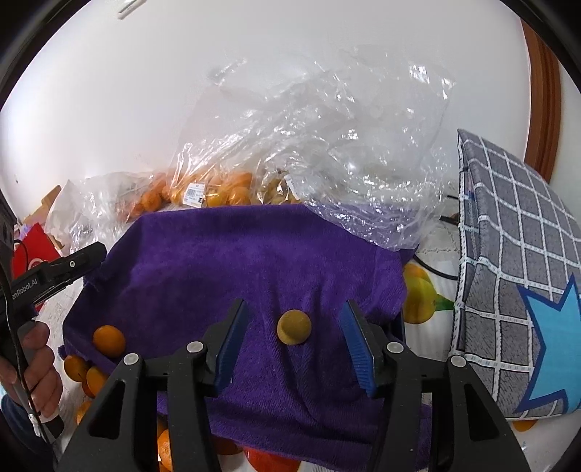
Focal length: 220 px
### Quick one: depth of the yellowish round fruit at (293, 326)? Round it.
Roughly 14 cm.

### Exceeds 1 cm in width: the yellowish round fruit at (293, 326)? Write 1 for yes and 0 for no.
1

